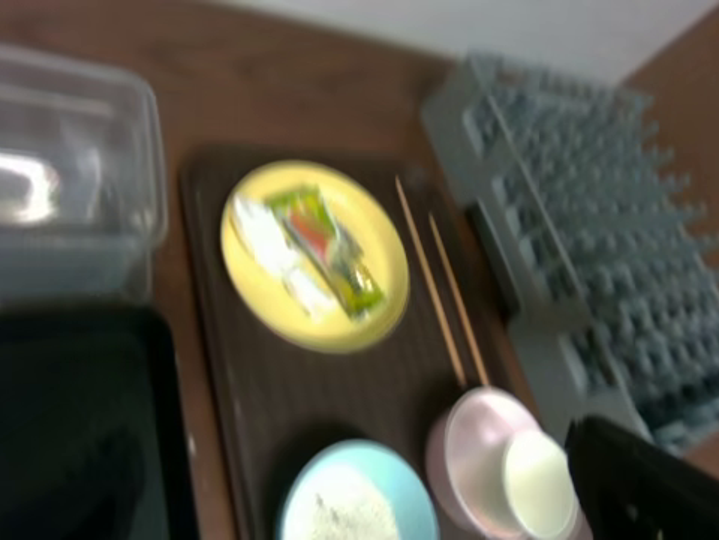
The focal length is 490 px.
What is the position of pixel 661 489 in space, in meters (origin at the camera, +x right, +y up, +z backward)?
(0.041, -0.030, -0.066)

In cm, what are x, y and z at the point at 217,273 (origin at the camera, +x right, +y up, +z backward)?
(-11.8, -0.3, -40.2)

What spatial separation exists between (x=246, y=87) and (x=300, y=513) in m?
0.411

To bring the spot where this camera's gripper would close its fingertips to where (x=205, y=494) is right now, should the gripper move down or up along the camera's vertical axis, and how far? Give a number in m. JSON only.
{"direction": "down", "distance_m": 0.120}

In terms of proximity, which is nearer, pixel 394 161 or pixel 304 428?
pixel 304 428

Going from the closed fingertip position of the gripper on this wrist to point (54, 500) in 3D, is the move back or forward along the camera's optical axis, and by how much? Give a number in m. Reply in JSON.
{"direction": "back", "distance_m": 0.024}

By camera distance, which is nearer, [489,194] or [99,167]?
[99,167]

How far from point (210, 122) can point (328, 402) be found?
0.288 m

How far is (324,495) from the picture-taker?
0.370 meters

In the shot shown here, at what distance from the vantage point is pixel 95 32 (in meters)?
0.447

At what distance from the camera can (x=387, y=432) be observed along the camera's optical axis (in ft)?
1.380

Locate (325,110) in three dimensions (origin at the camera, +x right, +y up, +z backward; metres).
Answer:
(-0.039, 0.184, -0.561)

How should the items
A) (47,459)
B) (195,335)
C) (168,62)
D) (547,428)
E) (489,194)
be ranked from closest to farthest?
(47,459) → (195,335) → (168,62) → (547,428) → (489,194)

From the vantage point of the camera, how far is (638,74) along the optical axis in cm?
93.0

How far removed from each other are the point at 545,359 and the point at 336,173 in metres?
0.296

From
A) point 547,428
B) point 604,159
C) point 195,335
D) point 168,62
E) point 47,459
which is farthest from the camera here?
point 604,159

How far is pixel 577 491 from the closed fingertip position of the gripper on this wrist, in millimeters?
43

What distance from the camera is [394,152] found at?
1.934 feet

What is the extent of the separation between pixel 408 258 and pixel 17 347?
0.350 m

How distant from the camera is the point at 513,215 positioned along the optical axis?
1.782ft

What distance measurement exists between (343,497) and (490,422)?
0.522 feet

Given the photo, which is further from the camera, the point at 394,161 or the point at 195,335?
the point at 394,161

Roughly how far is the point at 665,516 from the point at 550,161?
69.6 cm

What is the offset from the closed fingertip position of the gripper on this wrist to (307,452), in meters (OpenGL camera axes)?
(-0.038, -0.108, -0.283)

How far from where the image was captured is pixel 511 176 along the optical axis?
54.3 cm

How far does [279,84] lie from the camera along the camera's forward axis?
0.540m

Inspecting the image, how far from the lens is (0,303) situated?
31.4cm
